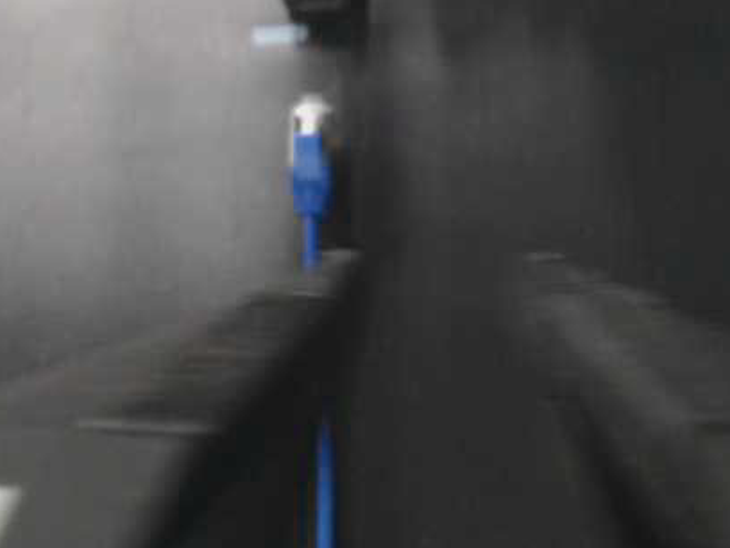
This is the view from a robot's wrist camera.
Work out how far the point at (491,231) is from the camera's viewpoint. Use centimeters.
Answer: About 35.1 centimeters
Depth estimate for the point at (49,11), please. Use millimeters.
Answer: About 370 millimeters
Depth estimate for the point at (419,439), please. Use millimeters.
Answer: About 331 millimeters
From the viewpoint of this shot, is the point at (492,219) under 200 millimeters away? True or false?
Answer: False
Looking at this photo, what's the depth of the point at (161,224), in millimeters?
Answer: About 346 millimeters
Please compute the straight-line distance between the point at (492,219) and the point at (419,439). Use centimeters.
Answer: About 7.1 centimeters
